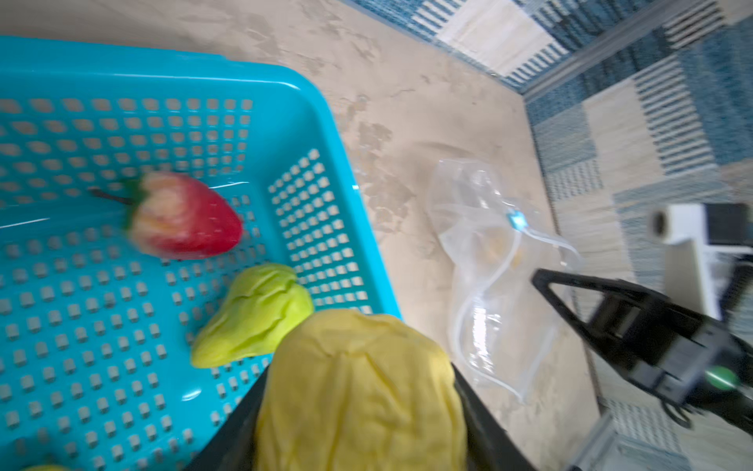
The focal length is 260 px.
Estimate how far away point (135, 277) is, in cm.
19.4
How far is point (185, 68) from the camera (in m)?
0.145
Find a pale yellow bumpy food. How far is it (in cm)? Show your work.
Location: (362, 406)
Endpoints: (265, 390), (455, 390)
Size in pixels = 455 - 265 = 190 px
Actual size ≈ 5.1 cm
Depth = focal length × actual size / size in pixels = 260 × 5.1 / 190 = 7.0 cm
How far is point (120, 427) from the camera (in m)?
0.174
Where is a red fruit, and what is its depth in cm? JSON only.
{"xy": [184, 224], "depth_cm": 17.6}
